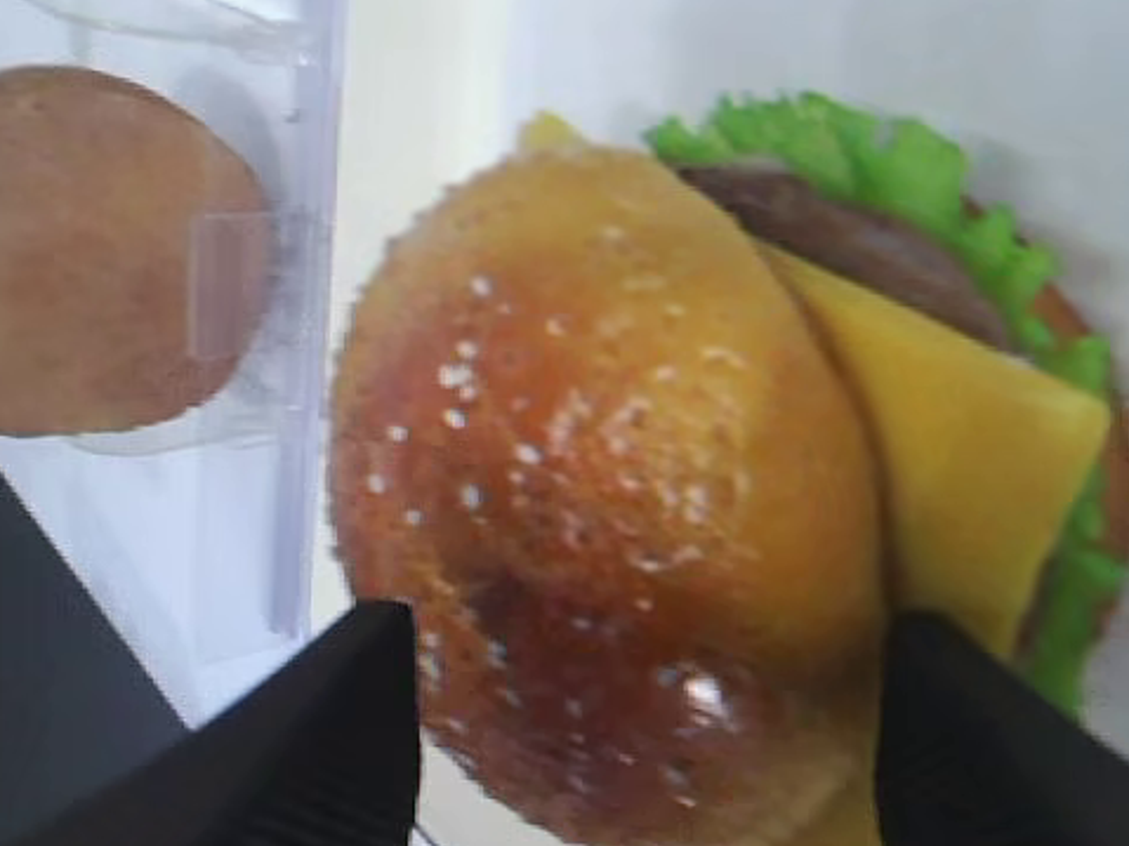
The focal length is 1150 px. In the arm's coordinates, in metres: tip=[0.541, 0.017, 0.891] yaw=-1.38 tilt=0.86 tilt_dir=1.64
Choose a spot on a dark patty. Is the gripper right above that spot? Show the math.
Dark patty: at (835, 241)
Spot straight below the gripper: (659, 665)
Offset right in the image ≈ -0.003 m
Offset up in the image ≈ 0.042 m
Image right, in the arm's axes = (cos(yaw), sin(yaw)) = (cos(-1.38), sin(-1.38)) = (0.190, -0.982)
Image up, in the arm's axes = (-sin(yaw), cos(yaw)) = (0.982, 0.190)
Move = offset right × image right + offset up × image up = -0.003 × (0.190, -0.982) + 0.042 × (0.982, 0.190) = (0.041, 0.011) m
Goal = tip + move = (0.541, 0.017) + (0.041, 0.011) = (0.582, 0.028) m
Length of the move = √(0.041² + 0.011²) = 0.042 m
Lined up (within 0.02 m)? 0.042 ≥ 0.02, so no
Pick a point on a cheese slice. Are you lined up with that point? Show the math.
Cheese slice: at (941, 451)
Spot straight below the gripper: (659, 665)
Offset right in the image ≈ 0.017 m
Offset up in the image ≈ 0.023 m
Image right, in the arm's axes = (cos(yaw), sin(yaw)) = (cos(-1.38), sin(-1.38)) = (0.190, -0.982)
Image up, in the arm's axes = (-sin(yaw), cos(yaw)) = (0.982, 0.190)
Move = offset right × image right + offset up × image up = 0.017 × (0.190, -0.982) + 0.023 × (0.982, 0.190) = (0.026, -0.012) m
Goal = tip + move = (0.541, 0.017) + (0.026, -0.012) = (0.567, 0.005) m
Length of the move = √(0.026² + (-0.012)²) = 0.029 m
Lined up (within 0.02 m)? 0.029 ≥ 0.02, so no
